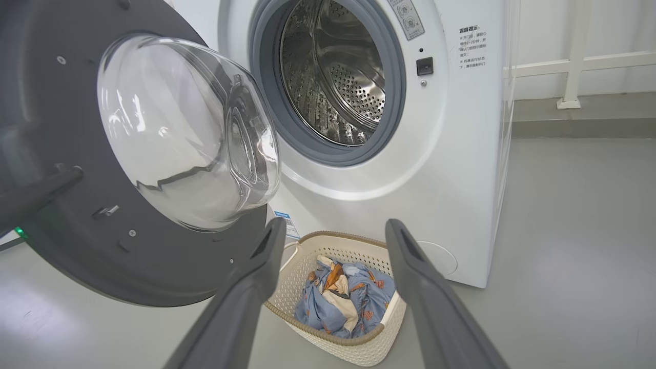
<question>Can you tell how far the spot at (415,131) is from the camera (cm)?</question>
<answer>Somewhere near 38.7 centimetres.</answer>
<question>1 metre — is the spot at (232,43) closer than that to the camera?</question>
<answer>Yes.</answer>
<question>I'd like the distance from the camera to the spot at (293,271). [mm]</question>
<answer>Depth: 575 millimetres.</answer>
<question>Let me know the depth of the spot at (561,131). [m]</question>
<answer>0.823 metres, roughly.</answer>
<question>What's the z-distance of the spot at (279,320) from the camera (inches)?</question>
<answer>It's roughly 22.5 inches from the lens.</answer>
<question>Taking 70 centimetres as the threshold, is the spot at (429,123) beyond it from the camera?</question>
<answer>No.</answer>
